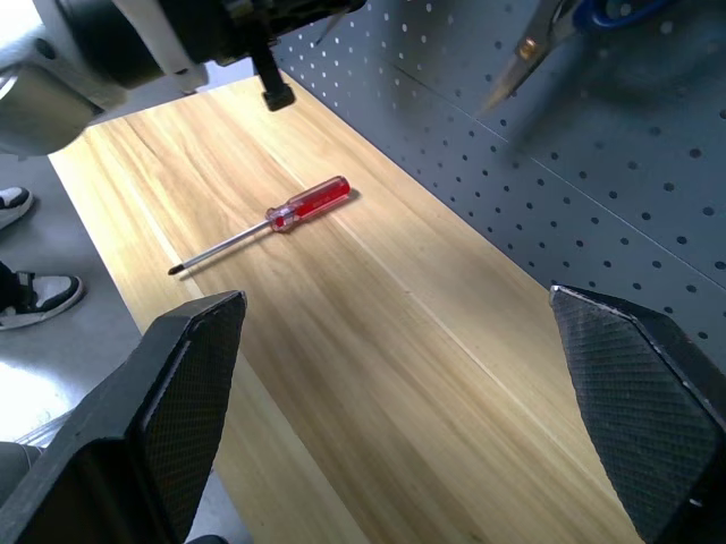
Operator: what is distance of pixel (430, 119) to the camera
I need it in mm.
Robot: 417
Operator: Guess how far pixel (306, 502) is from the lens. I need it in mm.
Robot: 267
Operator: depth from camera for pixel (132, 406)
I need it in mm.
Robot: 60
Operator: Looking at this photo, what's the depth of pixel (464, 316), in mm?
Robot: 360
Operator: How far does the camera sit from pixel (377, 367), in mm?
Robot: 326
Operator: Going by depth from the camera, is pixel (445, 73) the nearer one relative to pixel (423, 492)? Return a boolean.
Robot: false
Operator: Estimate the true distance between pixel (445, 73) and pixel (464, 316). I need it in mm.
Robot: 206
